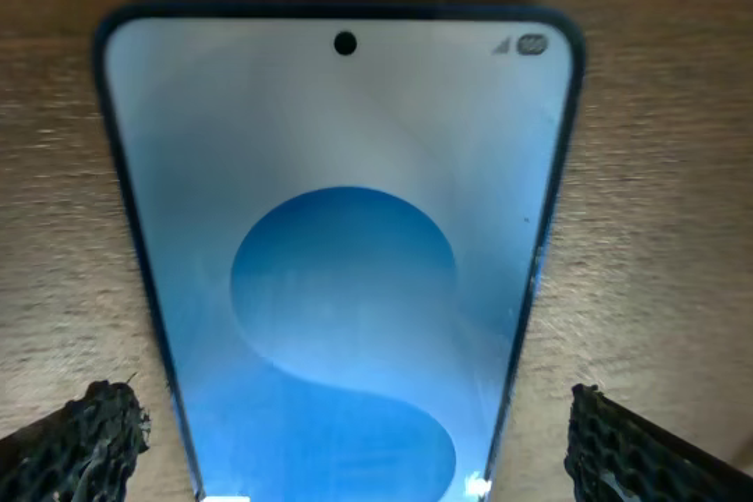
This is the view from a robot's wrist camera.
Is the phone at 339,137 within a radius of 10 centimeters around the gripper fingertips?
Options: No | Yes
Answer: Yes
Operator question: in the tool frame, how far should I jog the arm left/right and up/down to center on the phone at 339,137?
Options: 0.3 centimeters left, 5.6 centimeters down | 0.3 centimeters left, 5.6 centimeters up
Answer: 0.3 centimeters left, 5.6 centimeters up
